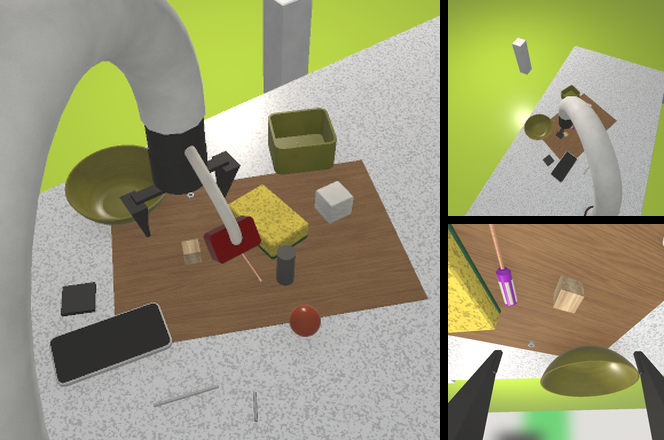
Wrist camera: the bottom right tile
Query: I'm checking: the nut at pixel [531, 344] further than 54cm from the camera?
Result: No
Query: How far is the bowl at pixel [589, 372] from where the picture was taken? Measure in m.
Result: 0.32m
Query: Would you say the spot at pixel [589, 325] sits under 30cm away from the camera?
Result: Yes
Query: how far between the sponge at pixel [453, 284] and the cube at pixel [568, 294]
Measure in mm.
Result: 97mm
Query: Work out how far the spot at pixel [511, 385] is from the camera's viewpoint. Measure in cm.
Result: 254cm
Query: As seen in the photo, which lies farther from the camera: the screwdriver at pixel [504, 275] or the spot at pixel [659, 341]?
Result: The spot at pixel [659, 341]
